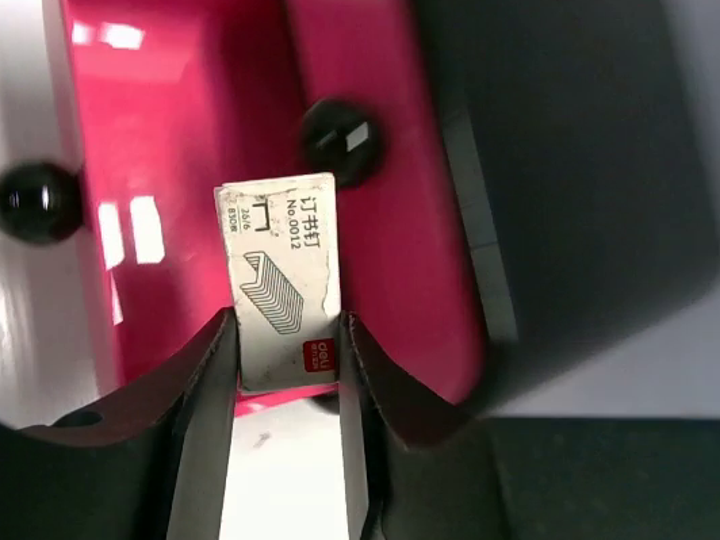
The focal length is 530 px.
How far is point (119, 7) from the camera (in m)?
0.206
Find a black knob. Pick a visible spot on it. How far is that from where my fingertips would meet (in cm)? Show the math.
Where the fingertips would meet: at (290, 323), depth ≈ 14.9 cm
Black knob: at (34, 200), depth ≈ 16.4 cm
Forward = object depth - fingertip depth = 16.4 - 14.9 = 1.5 cm
Right of the fingertips ≈ -8.1 cm
Down from the fingertips ≈ -3.6 cm
Total distance = √(forward² + right² + down²) = √(1.5² + (-8.1)² + (-3.6)²) = 9.0 cm
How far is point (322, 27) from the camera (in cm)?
18.6
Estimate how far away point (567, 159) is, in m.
0.178
